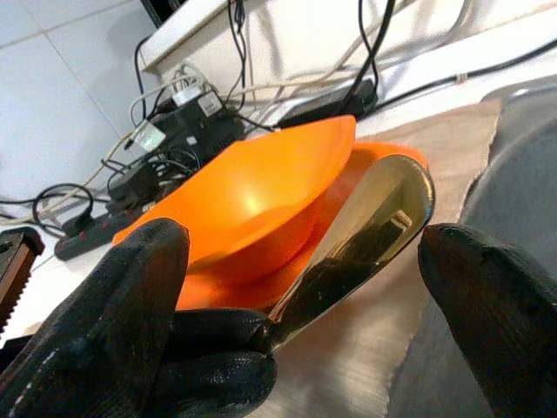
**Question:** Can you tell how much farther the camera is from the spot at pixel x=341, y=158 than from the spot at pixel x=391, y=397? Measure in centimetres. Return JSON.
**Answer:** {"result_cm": 7.3}

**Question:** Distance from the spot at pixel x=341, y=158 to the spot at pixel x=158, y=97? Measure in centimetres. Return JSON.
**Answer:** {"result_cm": 56.6}

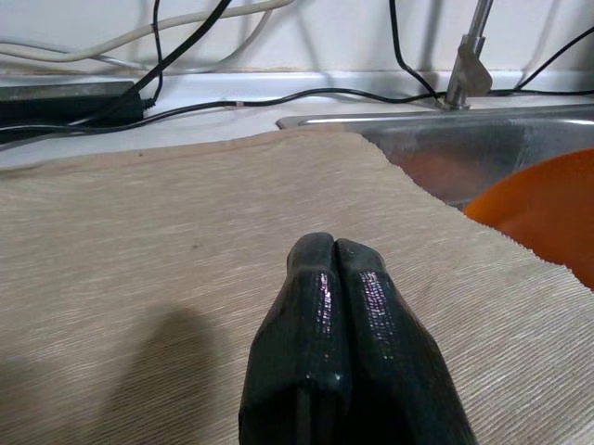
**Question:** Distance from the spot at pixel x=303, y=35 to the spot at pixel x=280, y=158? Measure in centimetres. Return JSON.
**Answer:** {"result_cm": 22.9}

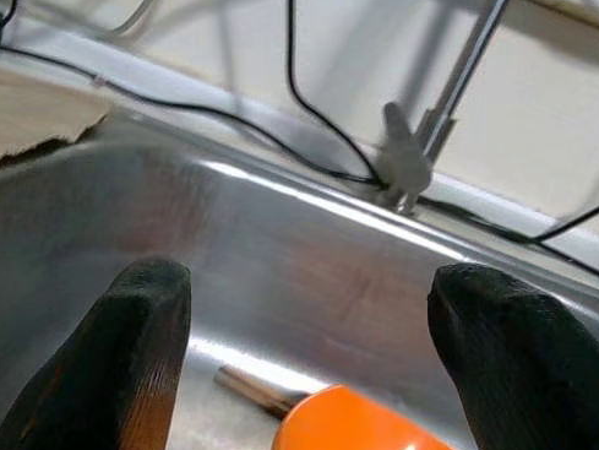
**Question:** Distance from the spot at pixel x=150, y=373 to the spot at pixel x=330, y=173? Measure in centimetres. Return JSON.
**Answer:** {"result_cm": 40.8}

